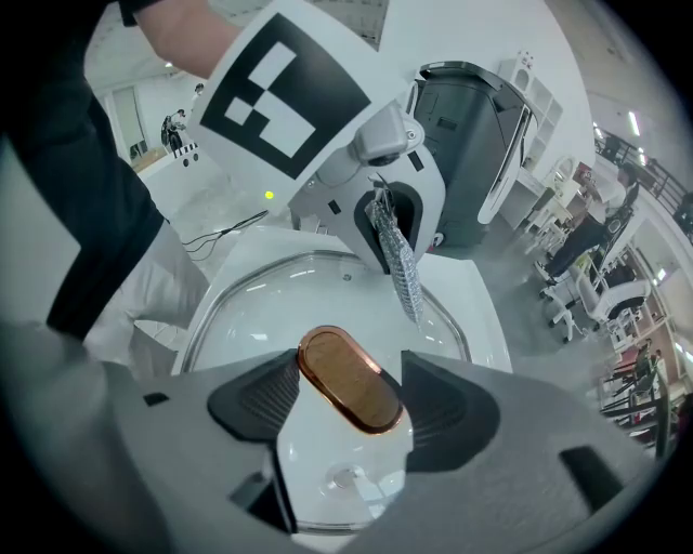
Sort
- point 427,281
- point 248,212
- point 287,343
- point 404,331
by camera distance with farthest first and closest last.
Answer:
1. point 248,212
2. point 427,281
3. point 404,331
4. point 287,343

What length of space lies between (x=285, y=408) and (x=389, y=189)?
0.167 metres

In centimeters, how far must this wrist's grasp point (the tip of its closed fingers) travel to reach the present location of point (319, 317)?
7.7

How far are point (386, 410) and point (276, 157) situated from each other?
0.152m

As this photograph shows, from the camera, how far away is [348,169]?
4.07 inches

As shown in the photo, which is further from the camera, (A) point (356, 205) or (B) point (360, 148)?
(A) point (356, 205)

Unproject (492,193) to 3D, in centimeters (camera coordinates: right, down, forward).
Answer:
(85.1, -47.3, 72.6)

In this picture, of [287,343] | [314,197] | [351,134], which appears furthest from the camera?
[287,343]

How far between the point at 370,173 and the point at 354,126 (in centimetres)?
4.6

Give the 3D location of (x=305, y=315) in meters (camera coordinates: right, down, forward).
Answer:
(-0.050, 0.050, 0.178)

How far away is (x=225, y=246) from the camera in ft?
4.224

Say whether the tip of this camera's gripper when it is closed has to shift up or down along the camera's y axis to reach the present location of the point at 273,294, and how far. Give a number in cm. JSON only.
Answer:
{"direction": "up", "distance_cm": 2.5}

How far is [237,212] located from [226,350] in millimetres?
1961

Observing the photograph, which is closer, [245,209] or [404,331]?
[404,331]

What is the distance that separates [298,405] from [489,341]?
0.826 ft

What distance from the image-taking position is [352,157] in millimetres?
99

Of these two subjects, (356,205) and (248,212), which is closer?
(356,205)

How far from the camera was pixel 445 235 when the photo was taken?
0.943 meters

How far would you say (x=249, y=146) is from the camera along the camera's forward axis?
0.066m

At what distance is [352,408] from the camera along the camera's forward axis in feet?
0.228

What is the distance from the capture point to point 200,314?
0.149m

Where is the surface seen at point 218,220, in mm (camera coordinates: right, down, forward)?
(-1444, -570, 1446)

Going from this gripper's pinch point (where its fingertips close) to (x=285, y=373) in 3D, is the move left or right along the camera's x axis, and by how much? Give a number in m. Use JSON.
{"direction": "left", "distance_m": 0.025}

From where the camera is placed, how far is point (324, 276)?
0.210 meters

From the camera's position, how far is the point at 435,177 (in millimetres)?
114

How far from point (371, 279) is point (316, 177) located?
14.5cm

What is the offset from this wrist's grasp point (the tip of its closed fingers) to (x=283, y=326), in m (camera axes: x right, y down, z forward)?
(-0.067, 0.007, 0.060)
